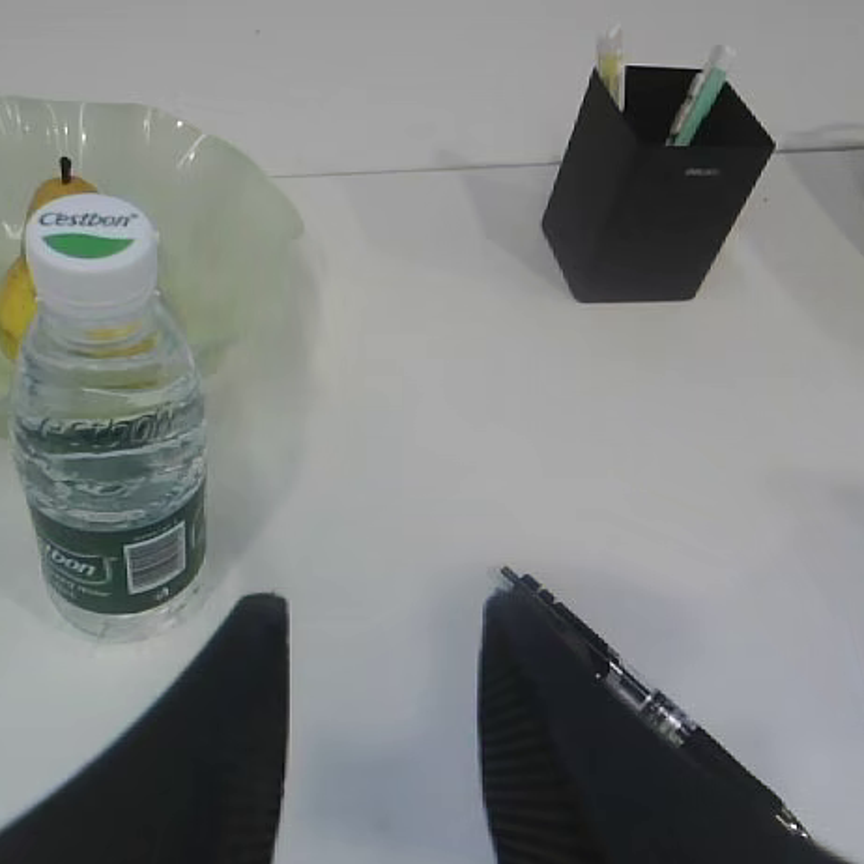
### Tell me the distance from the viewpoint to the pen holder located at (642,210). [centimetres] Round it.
Approx. 47cm.

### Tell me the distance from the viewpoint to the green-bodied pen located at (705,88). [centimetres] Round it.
Approx. 49cm.

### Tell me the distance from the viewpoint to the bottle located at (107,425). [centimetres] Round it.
Approx. 26cm.

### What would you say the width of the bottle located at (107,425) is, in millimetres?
Approx. 54mm.

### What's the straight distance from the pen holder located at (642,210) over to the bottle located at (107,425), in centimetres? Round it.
Approx. 32cm.

